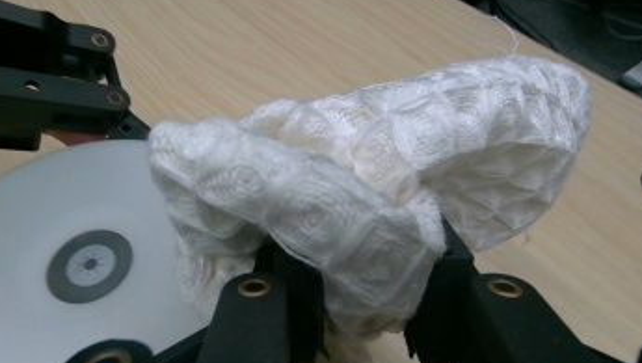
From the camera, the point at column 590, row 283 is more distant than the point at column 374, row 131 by 15.9 centimeters.
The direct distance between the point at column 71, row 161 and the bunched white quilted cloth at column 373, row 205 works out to 8.9 centimeters.
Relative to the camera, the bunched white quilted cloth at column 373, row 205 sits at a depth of 6.5 centimeters.
